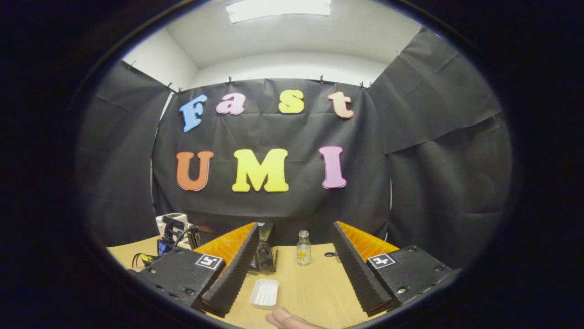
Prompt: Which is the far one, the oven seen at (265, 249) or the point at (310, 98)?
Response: The point at (310, 98).

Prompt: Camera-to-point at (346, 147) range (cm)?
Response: About 97.2 centimetres.

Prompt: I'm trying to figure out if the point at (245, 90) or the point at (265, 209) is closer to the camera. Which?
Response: The point at (265, 209).

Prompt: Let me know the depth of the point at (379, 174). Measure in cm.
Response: About 91.8 centimetres.

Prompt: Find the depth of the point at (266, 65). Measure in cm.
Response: About 156.0 centimetres.

